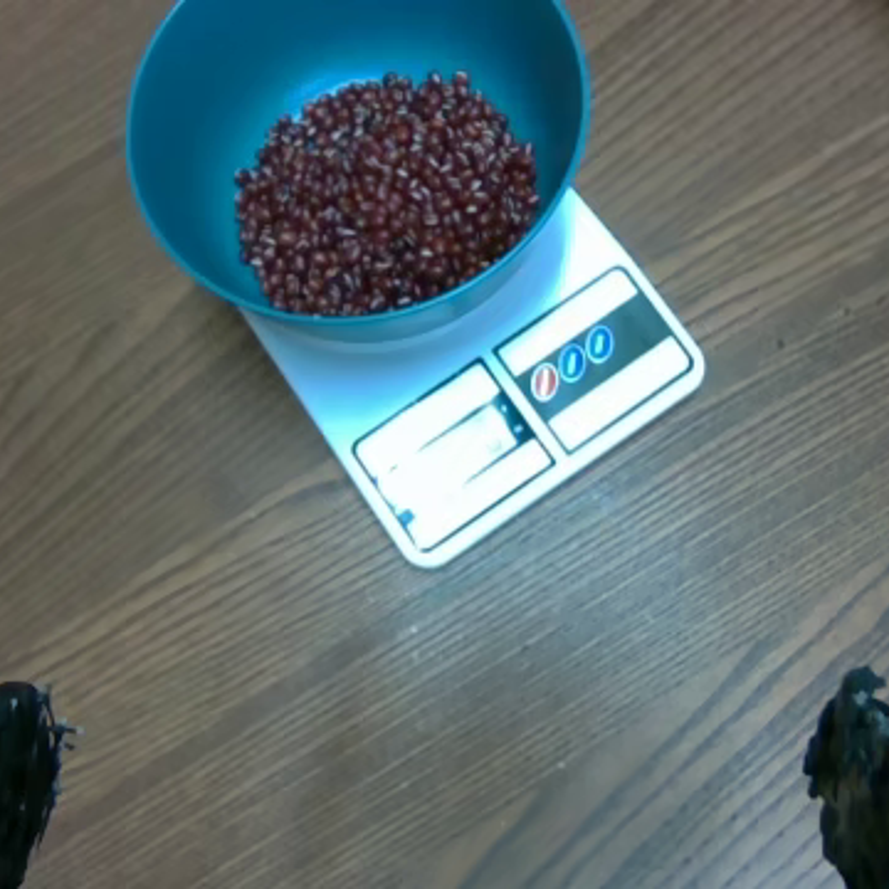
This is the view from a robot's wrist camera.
[request] In the image from the wrist camera, what shift lines the gripper up on the blue bowl located at (248, 58)?
[reply] left: 8.3 centimetres, then up: 7.1 centimetres
[request] Depth of the white scale located at (467, 411) from the viewer?
[reply] roughly 34.2 centimetres
[request] Ignoring left-right and up-down, how far ahead of the fingers along the gripper's pointing direction is the blue bowl located at (248, 58)?
[reply] roughly 30.1 centimetres
